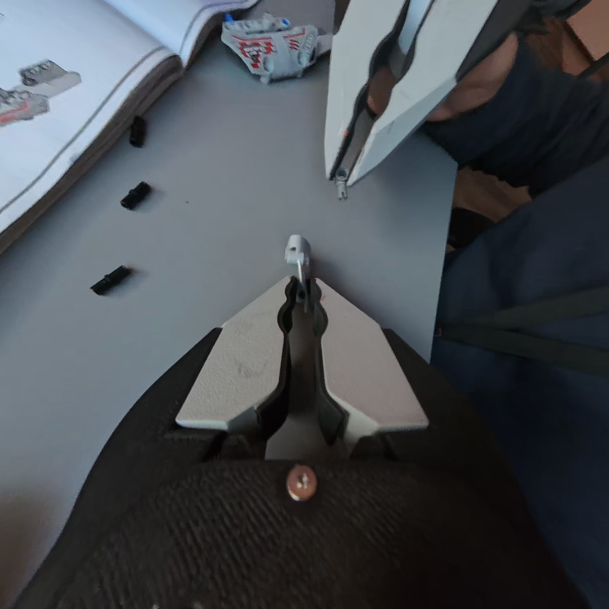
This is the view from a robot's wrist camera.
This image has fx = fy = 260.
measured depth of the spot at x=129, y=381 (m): 0.111
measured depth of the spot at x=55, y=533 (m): 0.092
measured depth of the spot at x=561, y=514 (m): 0.130
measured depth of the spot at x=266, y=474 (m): 0.051
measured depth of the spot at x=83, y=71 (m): 0.119
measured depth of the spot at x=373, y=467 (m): 0.052
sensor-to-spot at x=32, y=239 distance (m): 0.108
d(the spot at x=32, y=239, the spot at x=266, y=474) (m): 0.137
